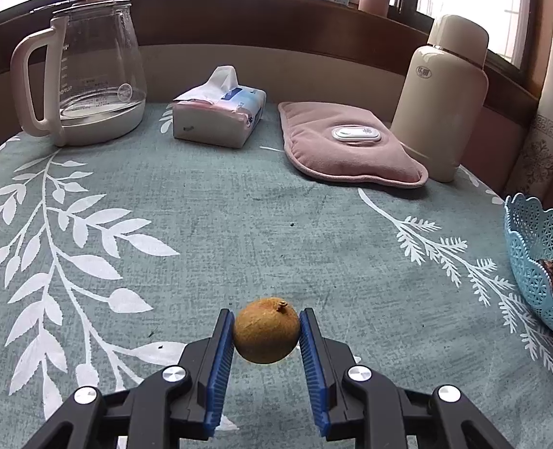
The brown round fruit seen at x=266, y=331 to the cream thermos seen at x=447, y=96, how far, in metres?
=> 0.385 m
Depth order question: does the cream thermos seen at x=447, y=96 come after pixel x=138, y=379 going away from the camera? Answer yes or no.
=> yes
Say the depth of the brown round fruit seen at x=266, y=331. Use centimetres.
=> 10.6 cm
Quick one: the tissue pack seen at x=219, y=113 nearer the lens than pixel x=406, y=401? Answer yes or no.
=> no
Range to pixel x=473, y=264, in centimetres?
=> 24.2 cm
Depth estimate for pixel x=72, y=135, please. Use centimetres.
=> 30.3 cm
